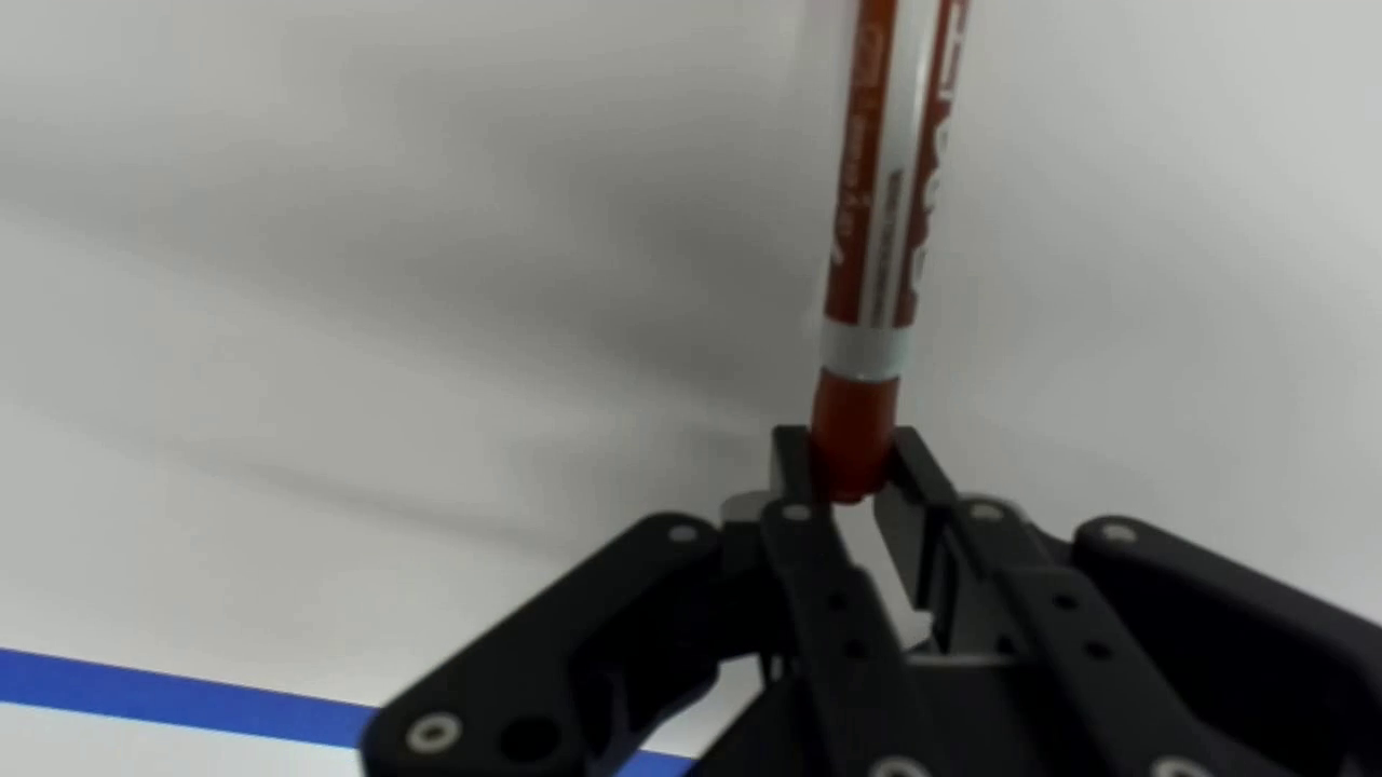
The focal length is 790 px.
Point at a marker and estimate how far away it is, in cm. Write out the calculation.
Position in the image: (880, 298)
Opposite edges: (834, 239), (925, 254)
Apparent size = sqrt((925 - 834)^2 + (254 - 239)^2) = 92 px
Physical size: about 1.6 cm
Distance = focal length * physical size / apparent size = 790 * 1.6 / 92 = 13.7 cm
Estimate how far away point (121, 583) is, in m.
0.191
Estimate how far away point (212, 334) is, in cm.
15.6
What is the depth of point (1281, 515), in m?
0.257
